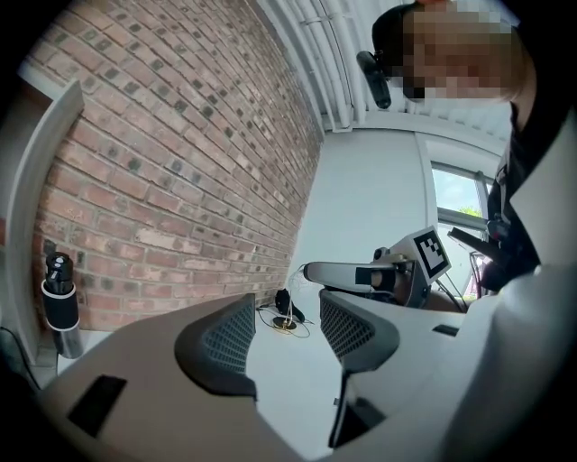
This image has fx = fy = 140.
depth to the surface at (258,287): 33.2in.
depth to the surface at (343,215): 45.9in.
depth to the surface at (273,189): 32.1in.
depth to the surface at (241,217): 24.9in.
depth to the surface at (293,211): 43.0in.
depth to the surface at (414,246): 4.8in.
